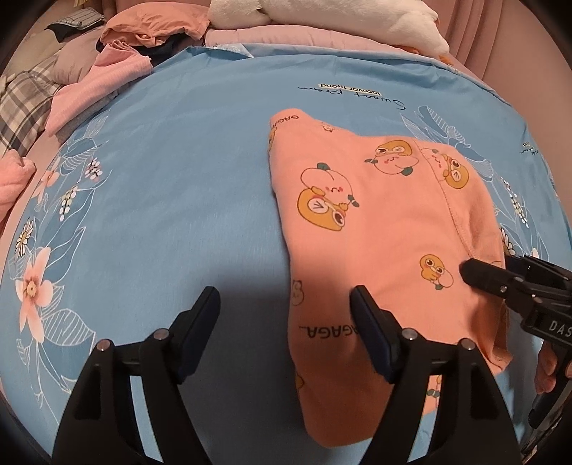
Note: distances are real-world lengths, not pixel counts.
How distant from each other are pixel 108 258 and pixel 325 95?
32.6 cm

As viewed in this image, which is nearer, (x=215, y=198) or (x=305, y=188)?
(x=305, y=188)

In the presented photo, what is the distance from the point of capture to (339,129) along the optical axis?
17.5cm

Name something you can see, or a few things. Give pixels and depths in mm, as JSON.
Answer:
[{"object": "small garment", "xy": [375, 229], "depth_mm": 131}, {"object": "blue floral bedsheet", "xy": [172, 172], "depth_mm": 178}]

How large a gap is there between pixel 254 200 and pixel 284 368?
4.62 inches

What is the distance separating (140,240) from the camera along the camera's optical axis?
141mm

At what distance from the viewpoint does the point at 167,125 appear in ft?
0.721

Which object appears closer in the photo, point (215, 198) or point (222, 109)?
point (215, 198)

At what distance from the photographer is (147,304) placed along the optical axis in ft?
0.387

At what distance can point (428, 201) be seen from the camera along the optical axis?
0.441 ft

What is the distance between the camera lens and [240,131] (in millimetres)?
210

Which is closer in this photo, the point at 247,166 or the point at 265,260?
the point at 265,260

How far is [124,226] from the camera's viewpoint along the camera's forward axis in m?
0.146

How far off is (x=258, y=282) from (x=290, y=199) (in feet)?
0.176

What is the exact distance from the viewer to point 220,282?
0.130m

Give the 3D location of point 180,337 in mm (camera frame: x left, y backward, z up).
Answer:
(41, -71, -40)

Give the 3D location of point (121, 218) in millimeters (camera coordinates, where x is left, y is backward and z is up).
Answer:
(143, -150, 13)

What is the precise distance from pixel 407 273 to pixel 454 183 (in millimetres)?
90
